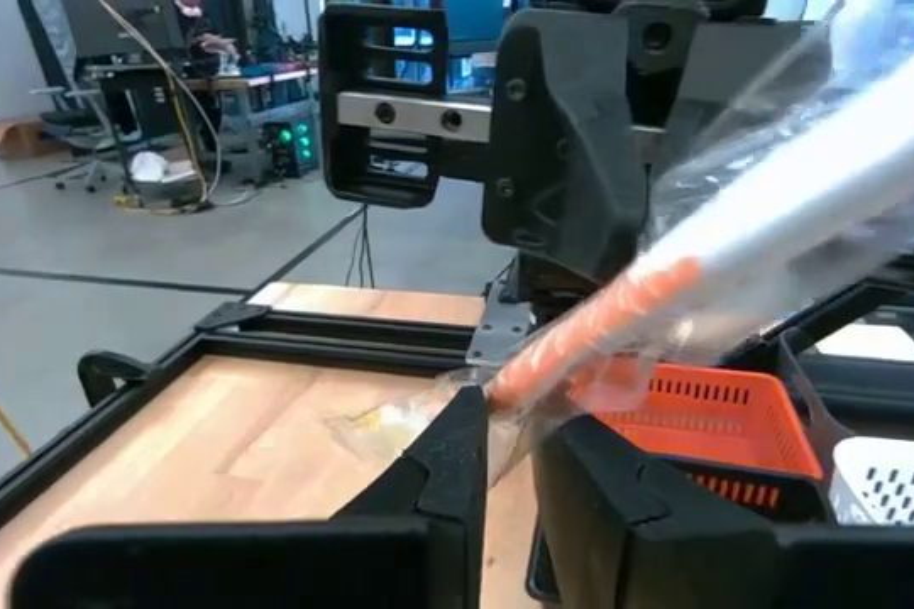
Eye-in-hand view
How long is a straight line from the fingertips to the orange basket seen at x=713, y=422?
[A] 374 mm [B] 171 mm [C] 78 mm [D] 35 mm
A
